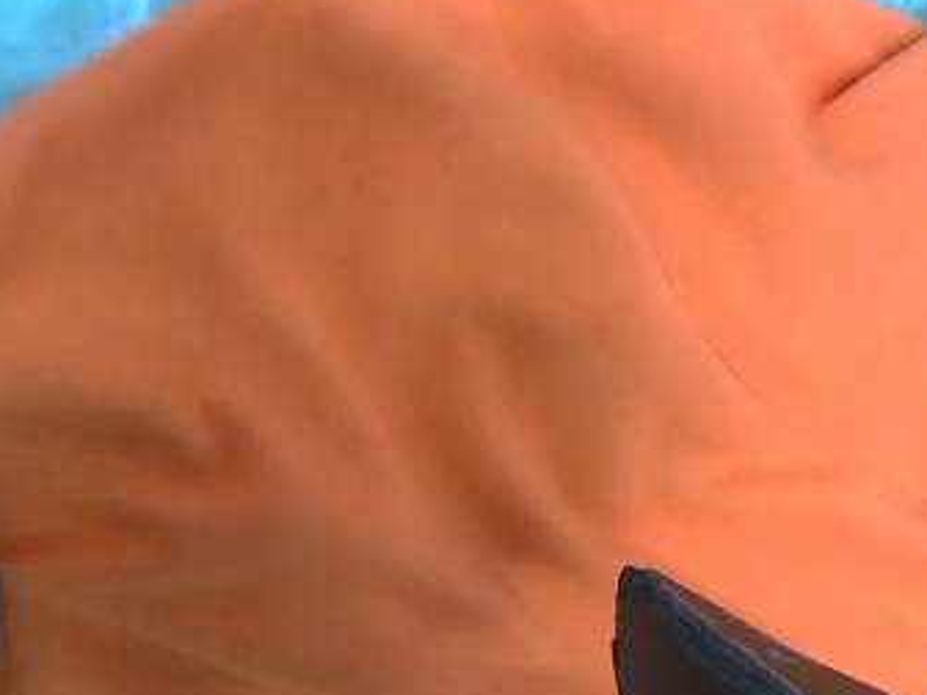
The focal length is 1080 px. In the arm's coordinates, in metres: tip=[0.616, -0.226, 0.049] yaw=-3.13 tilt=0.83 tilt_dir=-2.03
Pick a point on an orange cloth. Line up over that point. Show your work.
Orange cloth: at (528, 241)
Going straight down, the gripper lands at: (246, 551)
Offset right in the picture ≈ 0.048 m
Offset up in the picture ≈ 0.048 m
Picture right, in the arm's axes = (cos(yaw), sin(yaw)) = (cos(-3.13), sin(-3.13)) = (-1.000, -0.012)
Picture up, in the arm's axes = (-sin(yaw), cos(yaw)) = (0.012, -1.000)
Move = offset right × picture right + offset up × picture up = 0.048 × (-1.000, -0.012) + 0.048 × (0.012, -1.000) = (-0.047, -0.049) m
Goal = tip + move = (0.616, -0.226) + (-0.047, -0.049) = (0.569, -0.275) m
Distance to move = √((-0.047)² + (-0.049)²) = 0.068 m
Lined up before moving (within 0.02 m)? 0.068 ≥ 0.02, so no
